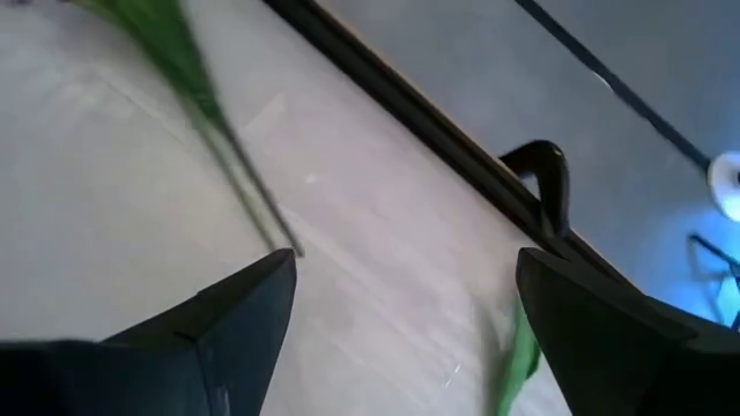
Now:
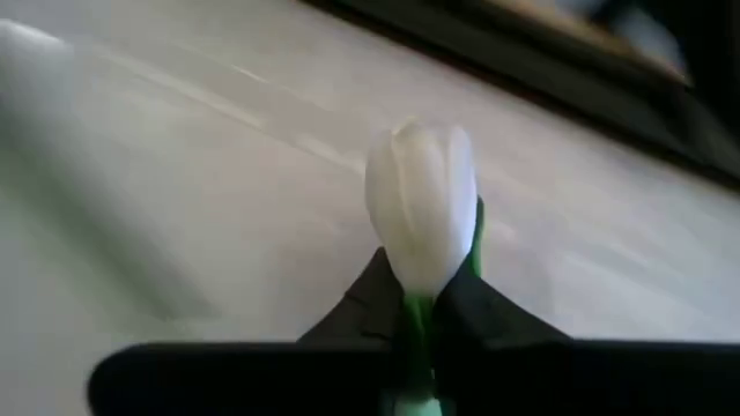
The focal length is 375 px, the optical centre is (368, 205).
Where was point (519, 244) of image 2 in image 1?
[471, 258]
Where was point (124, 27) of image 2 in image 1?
[296, 85]
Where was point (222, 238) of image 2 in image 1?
[327, 216]
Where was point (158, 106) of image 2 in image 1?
[306, 134]
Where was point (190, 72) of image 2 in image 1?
[328, 123]
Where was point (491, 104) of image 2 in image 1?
[471, 189]
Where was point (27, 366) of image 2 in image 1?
[185, 259]
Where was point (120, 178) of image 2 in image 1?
[275, 166]
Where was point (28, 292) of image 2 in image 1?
[198, 215]
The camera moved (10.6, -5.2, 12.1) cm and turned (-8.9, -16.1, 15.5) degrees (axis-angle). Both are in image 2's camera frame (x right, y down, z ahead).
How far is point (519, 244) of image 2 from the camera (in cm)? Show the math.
In image 1: (471, 258)
Lens distortion: small
Without the rotation = (471, 258) rotated by (8.9, 16.1, -15.5) degrees = (600, 154)
Disparity in y = 154 - 244 = -90 px
Pixels from centre = 154 - 205 = -51 px
Depth = (focal length * move down - pixels from centre * move ahead) / disparity = (375 * (-5.2) - (-51) * 12.1) / (-90) = (-1950 - (-617.1)) / (-90) = -1332.9 / (-90) = 14.8 cm
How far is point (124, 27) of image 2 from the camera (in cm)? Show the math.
In image 1: (296, 85)
Lens distortion: small
Without the rotation = (296, 85) rotated by (8.9, 16.1, -15.5) degrees = (362, 32)
Disparity in x = 362 - 124 = 238 px
Pixels from centre = 362 - 368 = -6 px
Depth = (focal length * move right - pixels from centre * move ahead) / disparity = (375 * 10.6 - (-6) * 12.1) / 238 = (3975 - (-72.6)) / 238 = 4047.6 / 238 = 17.0 cm
